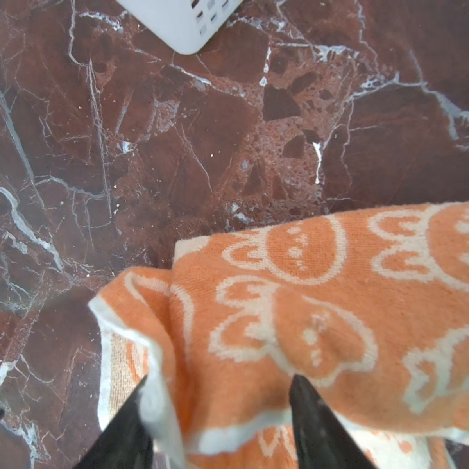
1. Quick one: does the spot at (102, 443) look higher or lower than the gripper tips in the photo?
Lower.
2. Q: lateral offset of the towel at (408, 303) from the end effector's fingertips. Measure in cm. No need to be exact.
Right 9 centimeters.
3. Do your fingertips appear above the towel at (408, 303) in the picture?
No.
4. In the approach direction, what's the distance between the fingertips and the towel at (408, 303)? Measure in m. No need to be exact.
0.03 meters.
